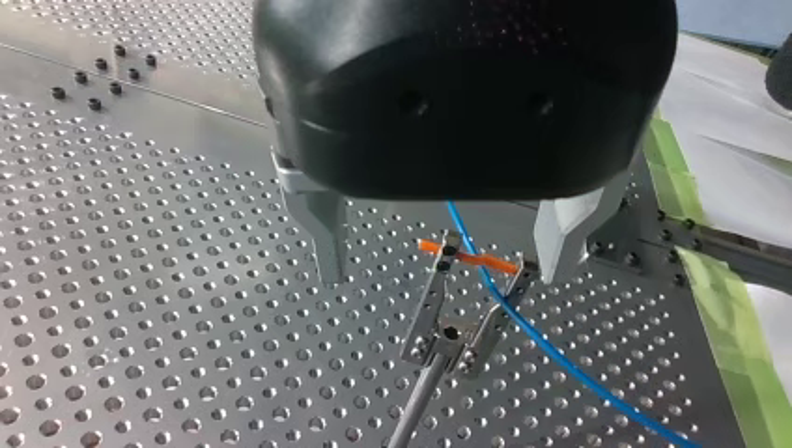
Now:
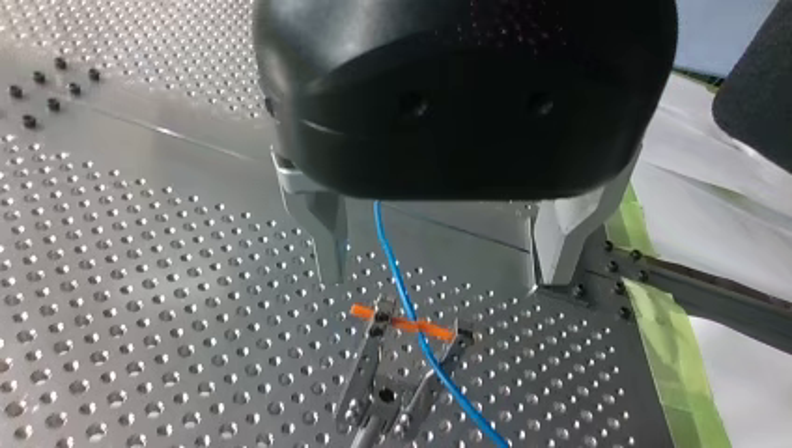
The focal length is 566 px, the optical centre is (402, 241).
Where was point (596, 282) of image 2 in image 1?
[649, 251]
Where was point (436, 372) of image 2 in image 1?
[501, 306]
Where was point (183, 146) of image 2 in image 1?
[238, 125]
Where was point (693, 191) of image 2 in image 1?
[747, 161]
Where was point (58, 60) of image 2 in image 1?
[118, 48]
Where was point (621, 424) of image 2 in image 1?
[677, 386]
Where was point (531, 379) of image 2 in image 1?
[584, 342]
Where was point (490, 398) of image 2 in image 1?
[543, 359]
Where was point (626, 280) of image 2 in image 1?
[680, 249]
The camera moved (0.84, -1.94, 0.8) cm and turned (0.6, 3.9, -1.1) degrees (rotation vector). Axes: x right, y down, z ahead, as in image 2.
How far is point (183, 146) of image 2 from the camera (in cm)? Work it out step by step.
Match in image 1: (238, 125)
Lens distortion: small
Without the rotation = (238, 125) rotated by (-0.6, -3.9, 1.1) degrees = (198, 125)
Disparity in y = 125 - 146 = -21 px
Pixels from centre = 125 - 241 = -116 px
Depth = (focal length * move down - pixels from centre * move ahead) / disparity = (566 * (-1.94) - (-116) * 0.8) / (-21) = (-1098.04 - (-92.8)) / (-21) = -1005.24 / (-21) = 47.9 cm
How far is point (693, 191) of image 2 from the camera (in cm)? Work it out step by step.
Match in image 1: (747, 161)
Lens distortion: small
Without the rotation = (747, 161) rotated by (-0.6, -3.9, 1.1) degrees = (697, 176)
Disparity in y = 176 - 191 = -15 px
Pixels from centre = 176 - 241 = -65 px
Depth = (focal length * move down - pixels from centre * move ahead) / disparity = (566 * (-1.94) - (-65) * 0.8) / (-15) = (-1098.04 - (-52)) / (-15) = -1046.04 / (-15) = 69.7 cm
